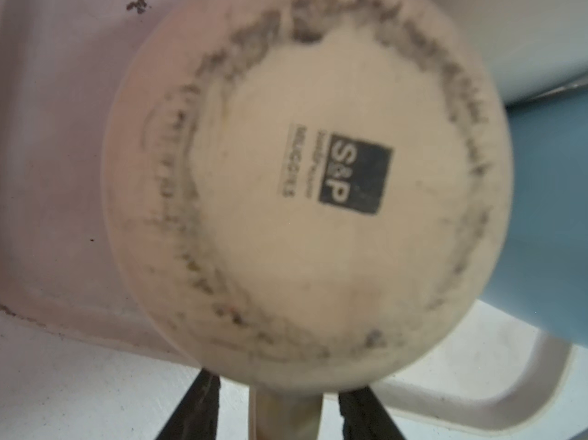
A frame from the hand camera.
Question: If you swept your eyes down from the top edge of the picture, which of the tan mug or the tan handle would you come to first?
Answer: the tan mug

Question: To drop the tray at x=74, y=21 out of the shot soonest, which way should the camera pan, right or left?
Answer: right

